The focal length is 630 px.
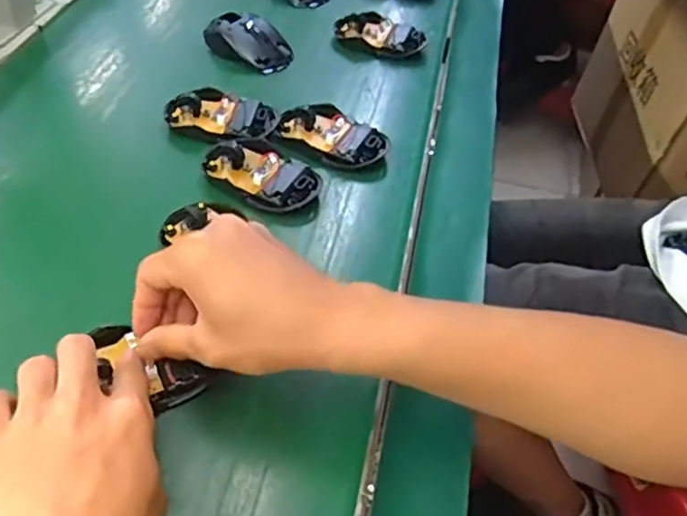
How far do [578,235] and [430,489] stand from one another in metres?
0.489

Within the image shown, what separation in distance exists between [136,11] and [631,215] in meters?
0.611

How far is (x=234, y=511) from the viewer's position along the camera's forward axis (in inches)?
12.70

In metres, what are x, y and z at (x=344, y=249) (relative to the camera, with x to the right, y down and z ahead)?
(0.001, -0.006, 0.461)

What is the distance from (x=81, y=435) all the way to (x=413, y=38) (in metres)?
0.516

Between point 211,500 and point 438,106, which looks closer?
point 211,500

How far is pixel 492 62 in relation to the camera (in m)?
0.643

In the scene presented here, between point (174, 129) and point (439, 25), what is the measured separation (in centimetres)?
34.0

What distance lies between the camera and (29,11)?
0.607 metres

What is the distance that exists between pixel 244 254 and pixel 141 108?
1.123 feet

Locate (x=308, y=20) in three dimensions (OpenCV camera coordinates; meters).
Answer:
(-0.039, -0.259, 0.683)

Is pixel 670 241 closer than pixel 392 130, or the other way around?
pixel 392 130

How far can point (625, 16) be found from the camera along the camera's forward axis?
3.577 feet

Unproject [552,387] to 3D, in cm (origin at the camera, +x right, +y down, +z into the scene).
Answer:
(10.2, 6.3, 31.5)

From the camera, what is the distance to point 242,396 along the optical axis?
38.5 centimetres

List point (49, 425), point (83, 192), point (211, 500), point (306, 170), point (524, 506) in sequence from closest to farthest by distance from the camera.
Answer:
point (49, 425)
point (211, 500)
point (306, 170)
point (83, 192)
point (524, 506)

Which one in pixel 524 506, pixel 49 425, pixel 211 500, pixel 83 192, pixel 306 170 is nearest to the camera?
pixel 49 425

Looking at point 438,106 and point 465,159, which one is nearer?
point 465,159

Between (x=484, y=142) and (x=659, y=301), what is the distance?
0.226 m

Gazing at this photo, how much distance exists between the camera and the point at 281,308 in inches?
11.98

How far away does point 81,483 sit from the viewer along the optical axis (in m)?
0.247

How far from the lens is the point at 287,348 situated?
0.307 metres

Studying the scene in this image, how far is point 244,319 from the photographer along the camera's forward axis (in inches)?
12.01
